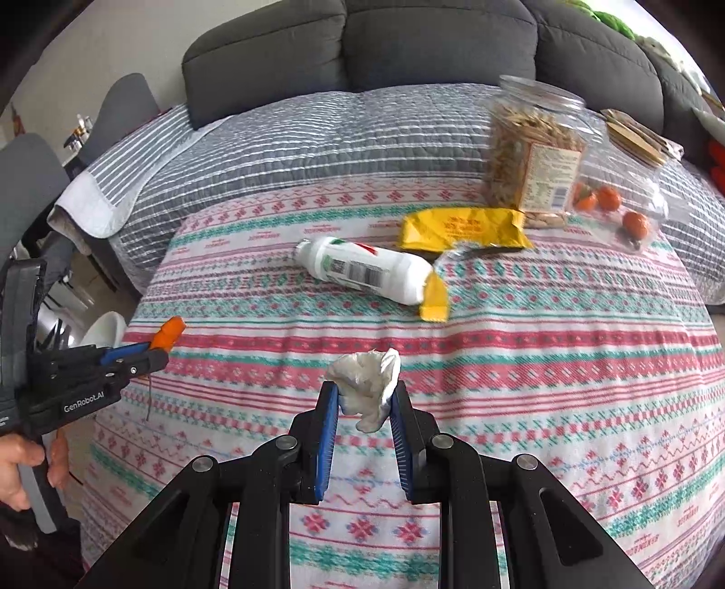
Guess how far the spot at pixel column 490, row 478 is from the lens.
0.063 meters
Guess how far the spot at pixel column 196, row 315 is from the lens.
0.246 meters
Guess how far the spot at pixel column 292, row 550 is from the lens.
0.123 meters
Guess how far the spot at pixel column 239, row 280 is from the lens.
0.262 meters
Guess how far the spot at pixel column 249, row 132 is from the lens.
0.416 meters
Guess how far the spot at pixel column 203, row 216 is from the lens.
0.339 meters
